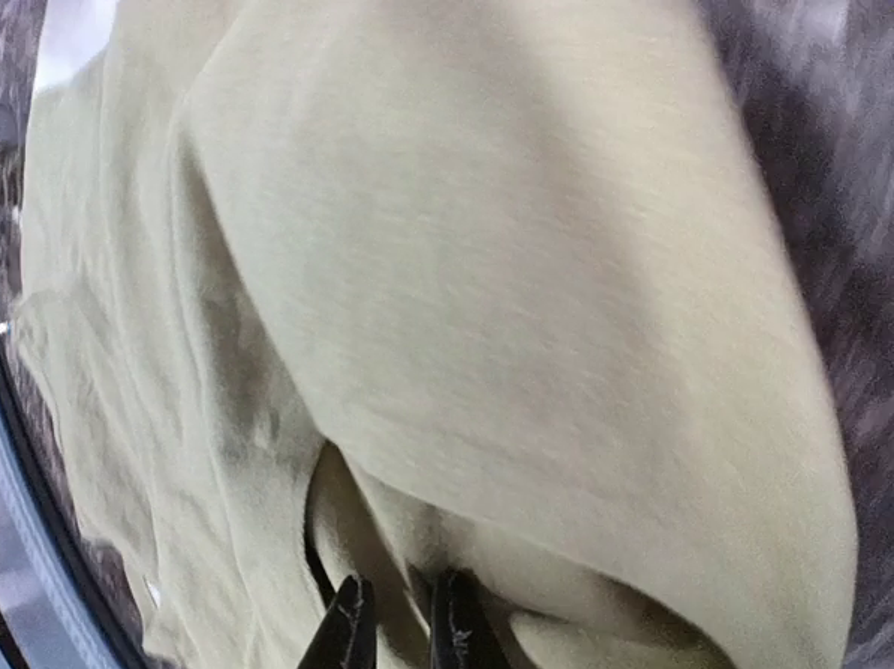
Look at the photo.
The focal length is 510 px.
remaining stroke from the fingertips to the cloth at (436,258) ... 16 millimeters
